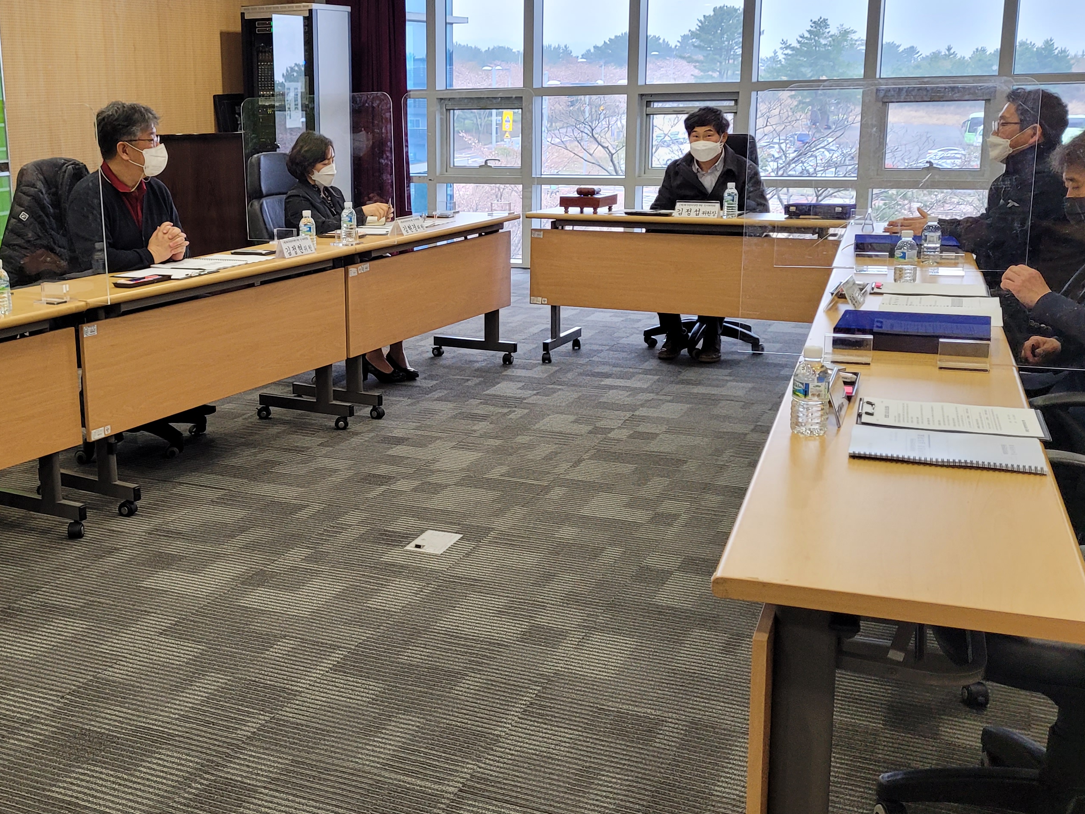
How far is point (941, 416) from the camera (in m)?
2.381
